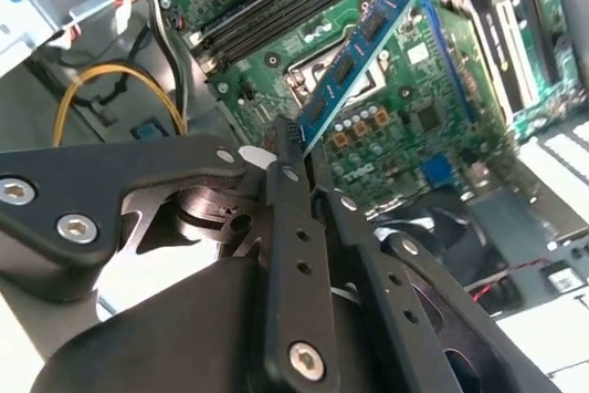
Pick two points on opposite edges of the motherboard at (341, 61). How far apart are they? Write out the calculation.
True size ~ 25.5 cm
Endpoints: (214, 93), (561, 8)
Size in pixels = sqrt((561 - 214)**2 + (93 - 8)**2) = 357 px
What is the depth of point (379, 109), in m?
0.34
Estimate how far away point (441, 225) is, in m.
0.30
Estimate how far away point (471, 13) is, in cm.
24.2
